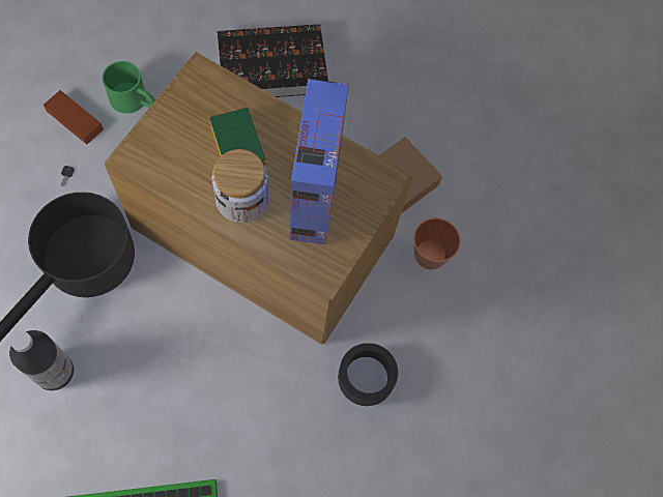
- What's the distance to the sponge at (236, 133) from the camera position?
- about 1.37 m
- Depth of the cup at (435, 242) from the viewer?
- about 1.62 m
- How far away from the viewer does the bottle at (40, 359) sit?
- about 1.35 m
